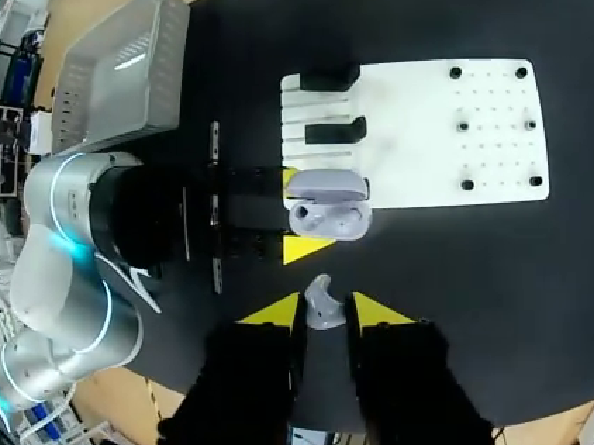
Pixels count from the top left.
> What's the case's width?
~1.9 inches
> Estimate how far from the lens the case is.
~7.0 inches
